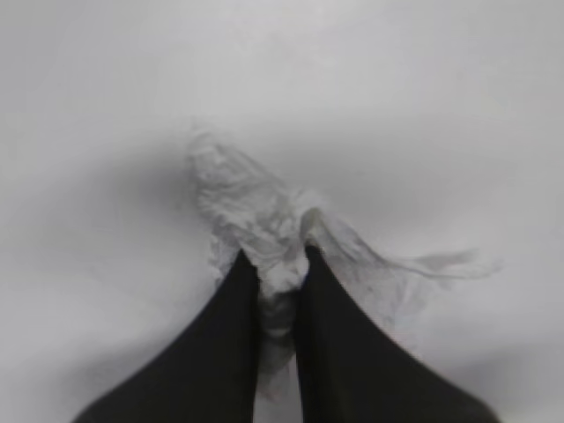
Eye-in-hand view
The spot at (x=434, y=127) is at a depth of 0.112m.
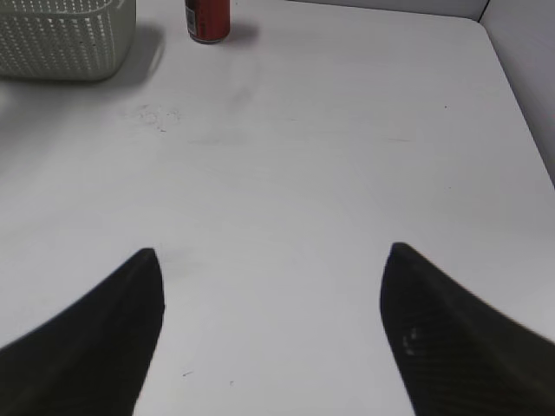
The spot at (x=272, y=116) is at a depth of 0.468m.
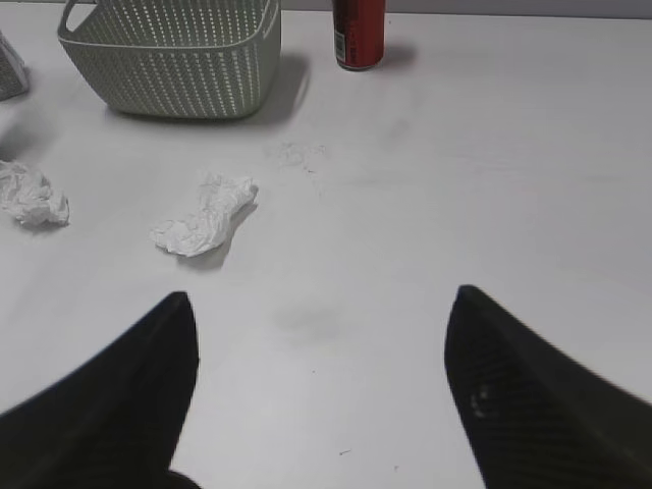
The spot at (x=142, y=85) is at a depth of 0.477m.
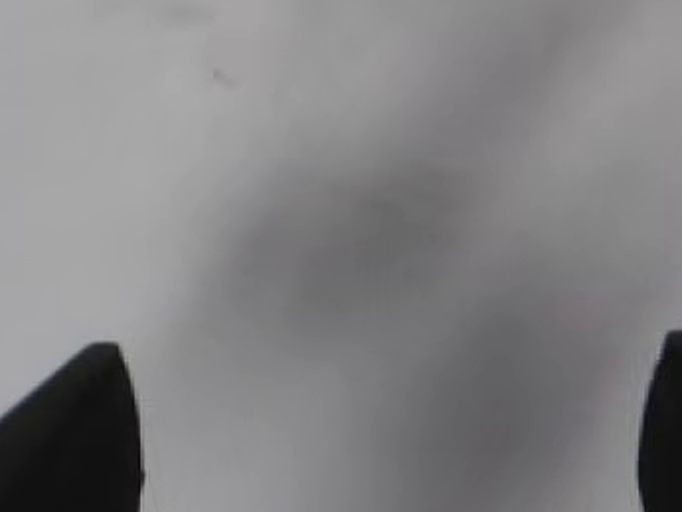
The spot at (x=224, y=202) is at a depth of 0.271m.
